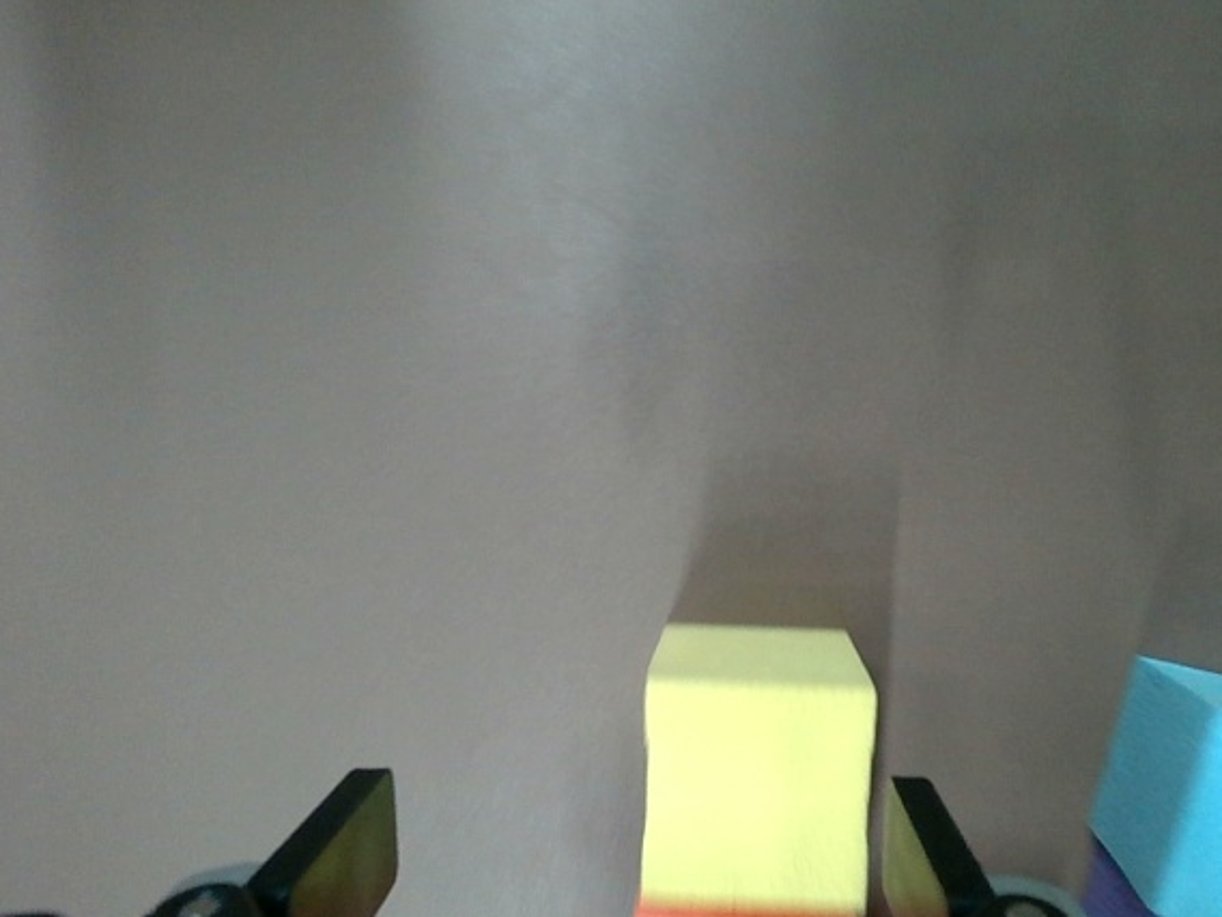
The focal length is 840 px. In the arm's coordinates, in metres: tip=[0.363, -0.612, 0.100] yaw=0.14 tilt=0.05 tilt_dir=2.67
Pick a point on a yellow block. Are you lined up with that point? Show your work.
Yellow block: pixel (758, 711)
Going straight down, the gripper lands at: (662, 741)
Error right in the picture ≈ 0.024 m
Error up in the picture ≈ 0.008 m
Picture right, in the arm's axes = (cos(yaw), sin(yaw)) = (cos(0.14), sin(0.14)) = (0.990, 0.140)
Picture up, in the arm's axes = (-sin(yaw), cos(yaw)) = (-0.140, 0.990)
Move = error right · picture right + error up · picture up = 0.024 · (0.990, 0.140) + 0.008 · (-0.140, 0.990) = (0.023, 0.011) m
New position = tip + move = (0.363, -0.612) + (0.023, 0.011) = (0.386, -0.601) m
Distance to move = √(0.023² + 0.011²) = 0.025 m
Lined up (within 0.02 m)? 0.025 ≥ 0.02, so no
